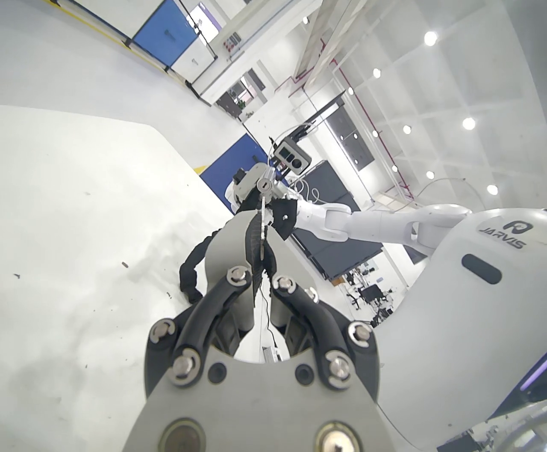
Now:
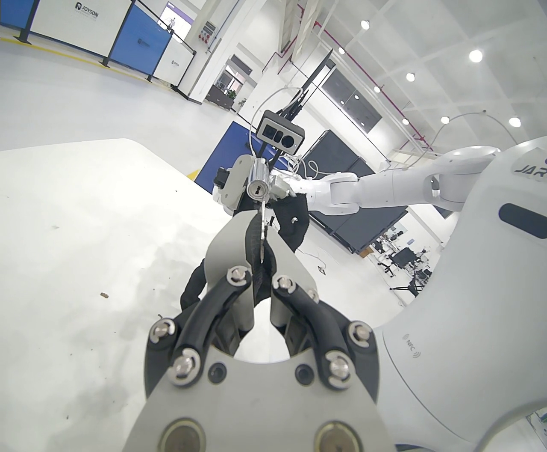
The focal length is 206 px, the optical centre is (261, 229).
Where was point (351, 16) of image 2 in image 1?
[366, 61]
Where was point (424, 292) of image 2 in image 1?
[394, 314]
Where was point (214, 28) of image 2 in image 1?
[239, 40]
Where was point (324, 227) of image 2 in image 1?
[304, 249]
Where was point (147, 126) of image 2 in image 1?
[155, 115]
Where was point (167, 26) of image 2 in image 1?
[195, 25]
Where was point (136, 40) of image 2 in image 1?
[163, 31]
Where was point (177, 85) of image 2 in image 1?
[191, 83]
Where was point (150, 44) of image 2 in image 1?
[176, 38]
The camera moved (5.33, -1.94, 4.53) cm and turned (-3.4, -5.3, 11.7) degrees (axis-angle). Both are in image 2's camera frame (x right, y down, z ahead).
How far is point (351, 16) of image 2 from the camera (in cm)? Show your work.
In image 1: (366, 61)
Lens distortion: too large to triangulate
Depth ≈ 411.1 cm
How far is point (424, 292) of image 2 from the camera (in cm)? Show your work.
In image 1: (394, 314)
Lens distortion: too large to triangulate
Depth ≈ 33.2 cm
